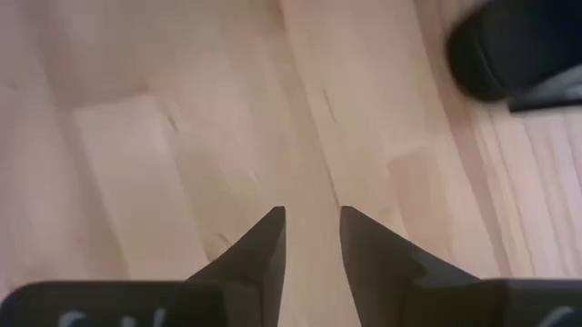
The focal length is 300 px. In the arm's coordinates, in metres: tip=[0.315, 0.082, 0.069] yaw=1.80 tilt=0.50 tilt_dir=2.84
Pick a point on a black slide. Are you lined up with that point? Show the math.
Black slide: pixel (518, 51)
Where the gripper would land: (271, 203)
Gap right in the image ≈ 0.186 m
Gap up in the image ≈ 0.116 m
Image right, in the arm's axes = (cos(yaw), sin(yaw)) = (cos(1.80), sin(1.80)) = (-0.227, 0.974)
Image up, in the arm's axes = (-sin(yaw), cos(yaw)) = (-0.974, -0.227)
Move = gap right · image right + gap up · image up = 0.186 · (-0.227, 0.974) + 0.116 · (-0.974, -0.227) = (-0.155, 0.155) m
Target = tip + move = (0.315, 0.082) + (-0.155, 0.155) = (0.160, 0.237) m
Distance to move = √((-0.155)² + 0.155²) = 0.219 m
Lined up (within 0.02 m)? 0.219 ≥ 0.02, so no
